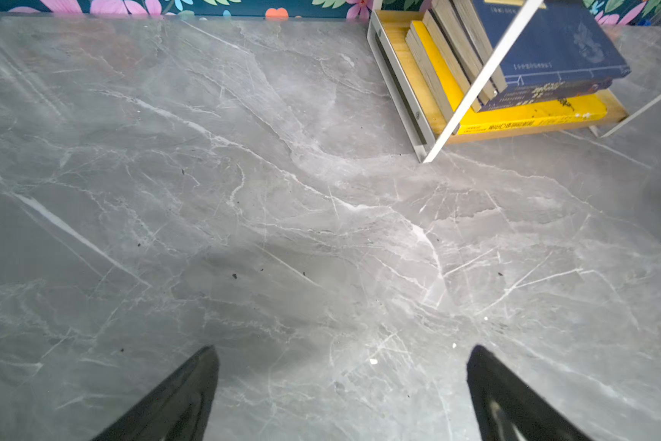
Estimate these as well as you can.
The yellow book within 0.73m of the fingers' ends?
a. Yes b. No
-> a. Yes
